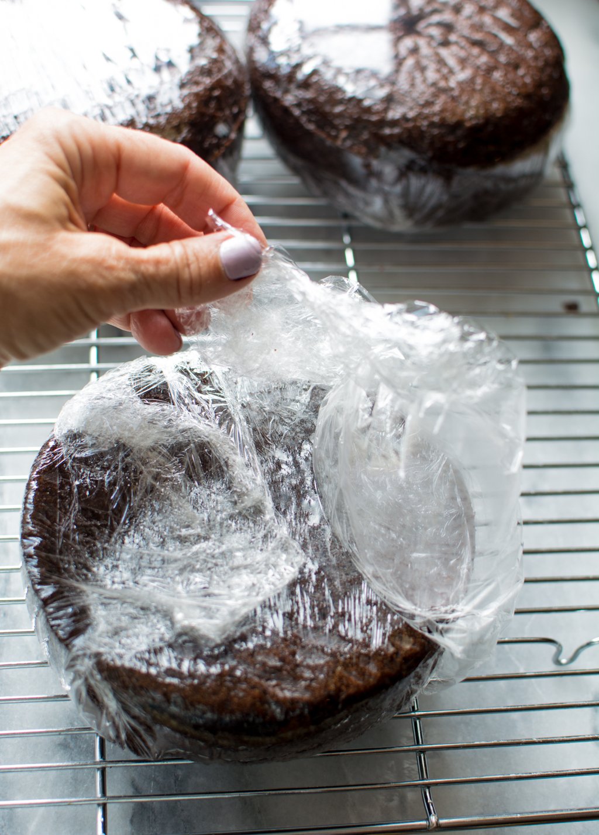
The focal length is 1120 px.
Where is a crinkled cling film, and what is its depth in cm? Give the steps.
Position in the image: (277, 521)
Edge pixels: (60, 671), (511, 358)
Size in the image = √((511 - 60)² + (671 - 358)²) = 549 px
Actual size ≈ 19.0 cm
Depth = focal length · actual size / size in the image = 1120 · 19.0 / 549 = 38.8 cm
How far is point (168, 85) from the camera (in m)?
0.50
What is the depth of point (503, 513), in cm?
38.7
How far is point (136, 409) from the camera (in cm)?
40.9
